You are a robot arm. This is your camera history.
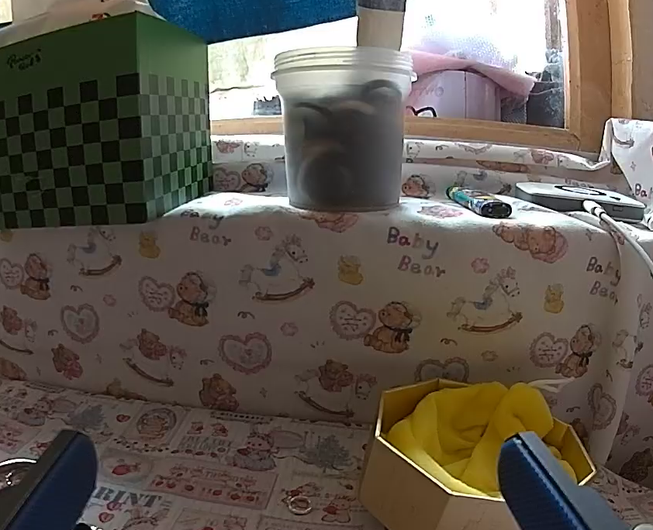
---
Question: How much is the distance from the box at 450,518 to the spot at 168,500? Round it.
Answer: Approximately 15 centimetres

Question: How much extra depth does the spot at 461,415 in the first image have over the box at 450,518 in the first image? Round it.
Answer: Approximately 10 centimetres

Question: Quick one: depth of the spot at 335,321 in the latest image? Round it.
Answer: Approximately 30 centimetres

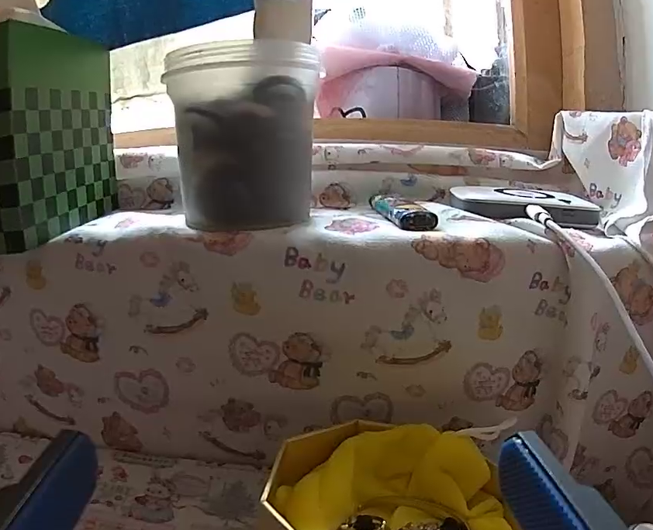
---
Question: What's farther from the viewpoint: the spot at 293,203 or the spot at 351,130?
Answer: The spot at 351,130

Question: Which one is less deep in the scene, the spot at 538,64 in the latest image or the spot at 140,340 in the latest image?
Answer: The spot at 140,340 in the latest image

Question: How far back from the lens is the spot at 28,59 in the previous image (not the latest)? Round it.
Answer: Approximately 24 centimetres

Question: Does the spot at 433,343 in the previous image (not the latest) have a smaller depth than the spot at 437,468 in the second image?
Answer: No

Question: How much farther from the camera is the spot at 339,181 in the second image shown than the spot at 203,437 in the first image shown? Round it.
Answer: 5 centimetres

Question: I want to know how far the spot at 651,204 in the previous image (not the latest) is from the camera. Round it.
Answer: Approximately 31 centimetres

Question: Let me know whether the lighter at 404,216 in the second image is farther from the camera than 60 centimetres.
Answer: No

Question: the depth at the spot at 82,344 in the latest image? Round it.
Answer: Approximately 26 centimetres

